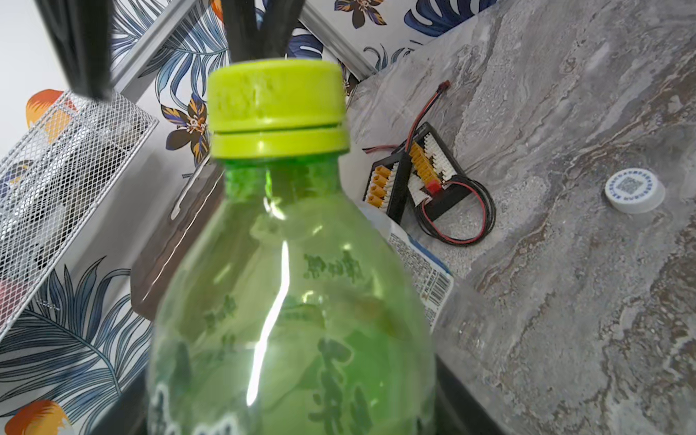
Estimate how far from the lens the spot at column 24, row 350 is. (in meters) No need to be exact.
approximately 0.44 meters
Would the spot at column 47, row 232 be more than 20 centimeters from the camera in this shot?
yes
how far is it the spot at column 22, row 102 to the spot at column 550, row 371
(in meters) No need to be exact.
approximately 0.67 meters
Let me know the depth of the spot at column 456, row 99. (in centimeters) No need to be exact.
approximately 50 centimeters
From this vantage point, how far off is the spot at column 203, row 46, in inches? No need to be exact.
approximately 24 inches
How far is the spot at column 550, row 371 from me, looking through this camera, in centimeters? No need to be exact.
approximately 28 centimeters
